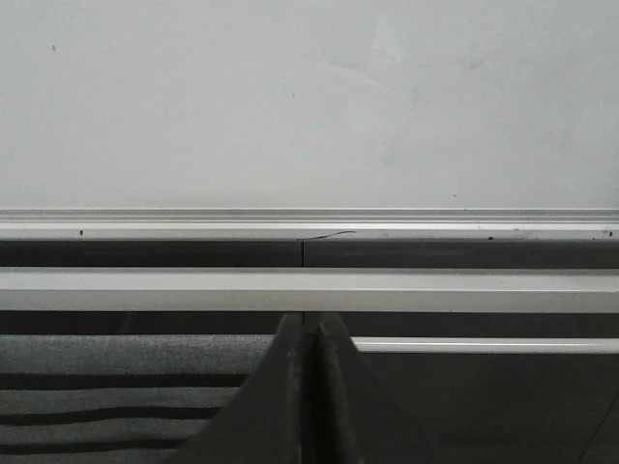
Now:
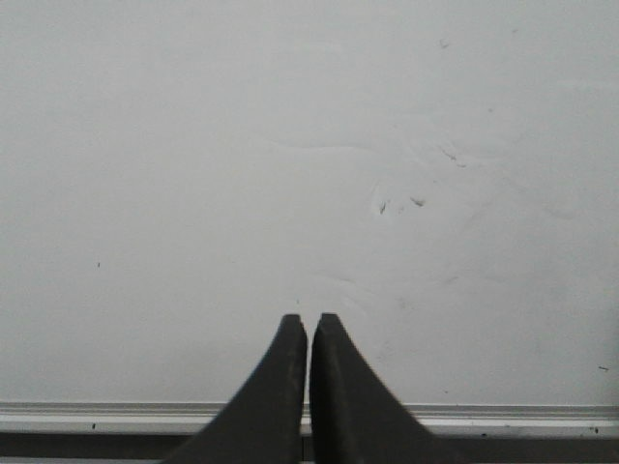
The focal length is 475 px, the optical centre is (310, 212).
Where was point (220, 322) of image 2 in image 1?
[204, 120]
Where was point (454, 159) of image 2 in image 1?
out of view
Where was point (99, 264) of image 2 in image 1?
[52, 47]
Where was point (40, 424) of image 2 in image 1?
[24, 232]
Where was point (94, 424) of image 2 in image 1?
[81, 231]
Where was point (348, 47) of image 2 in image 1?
out of view
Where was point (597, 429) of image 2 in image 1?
[611, 233]
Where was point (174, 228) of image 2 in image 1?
out of view
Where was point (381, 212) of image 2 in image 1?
out of view
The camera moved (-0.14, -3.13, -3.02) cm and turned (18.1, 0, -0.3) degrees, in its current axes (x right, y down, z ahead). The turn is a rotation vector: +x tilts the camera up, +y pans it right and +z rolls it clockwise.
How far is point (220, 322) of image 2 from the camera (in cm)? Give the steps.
Match in image 1: (204, 120)
Lens distortion: small
Without the rotation = (204, 120) rotated by (-18.1, 0, 0.3) degrees = (205, 271)
Parallax in y = 271 − 322 = -51 px
Pixels from centre = 271 − 212 = 59 px
Depth = (focal length × move down − pixels from centre × move ahead) / parallax = (475 × (-3.13) − 59 × (-3.02)) / (-51) = (-1486.75 − (-178.18)) / (-51) = -1308.57 / (-51) = 25.7 cm
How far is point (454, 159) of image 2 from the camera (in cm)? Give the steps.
Match in image 1: out of view, so can't triangulate
Depth ≈ 23.3 cm
